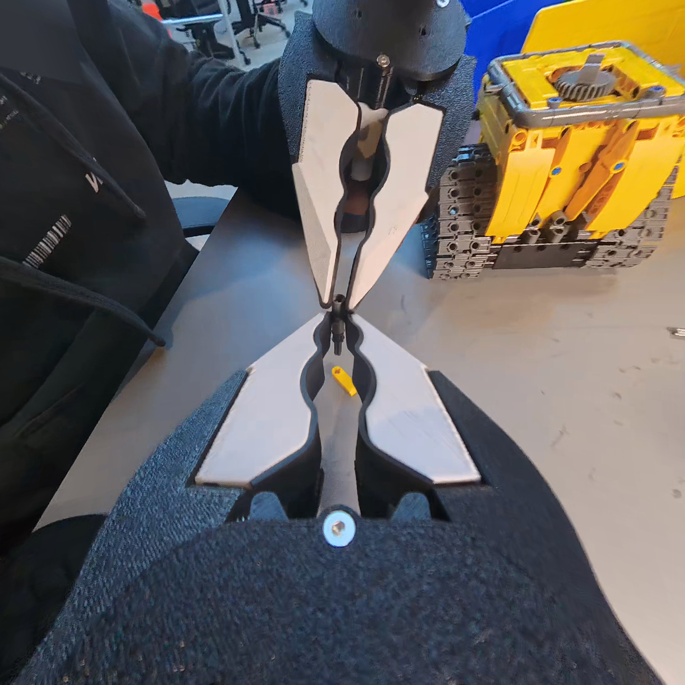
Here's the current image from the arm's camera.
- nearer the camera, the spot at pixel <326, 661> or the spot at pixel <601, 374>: spot at pixel <326, 661>
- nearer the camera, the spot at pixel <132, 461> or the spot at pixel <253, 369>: spot at pixel <253, 369>
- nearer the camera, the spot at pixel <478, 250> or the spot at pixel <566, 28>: spot at pixel <478, 250>
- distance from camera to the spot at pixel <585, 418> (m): 0.175
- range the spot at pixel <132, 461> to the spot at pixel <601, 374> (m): 0.316
